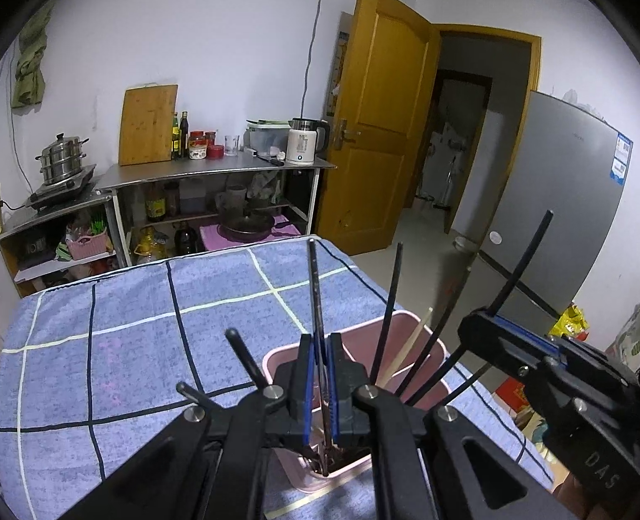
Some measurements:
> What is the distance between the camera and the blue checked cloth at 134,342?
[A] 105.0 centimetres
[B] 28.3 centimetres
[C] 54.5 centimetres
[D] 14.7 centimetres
B
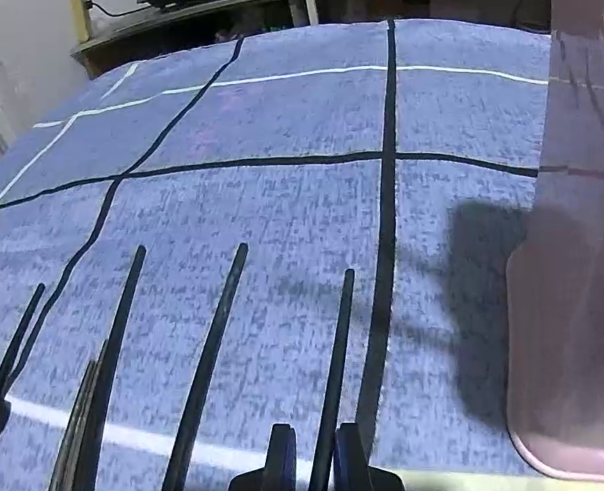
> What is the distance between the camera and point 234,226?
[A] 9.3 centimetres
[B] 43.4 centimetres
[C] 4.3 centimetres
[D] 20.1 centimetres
D
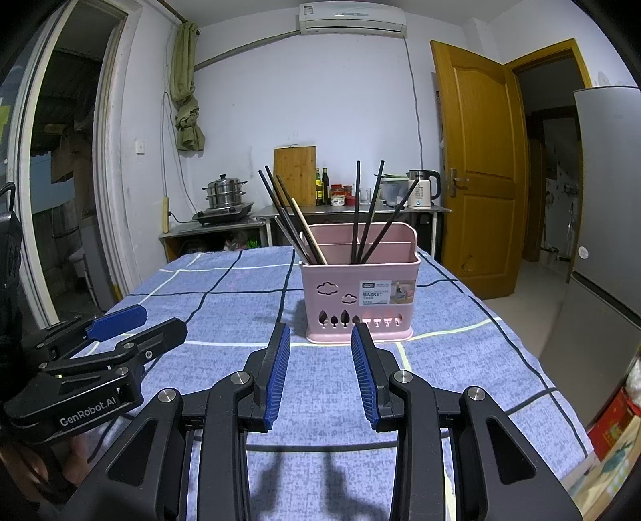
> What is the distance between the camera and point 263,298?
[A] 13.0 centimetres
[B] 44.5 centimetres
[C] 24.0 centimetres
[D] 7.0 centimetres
B
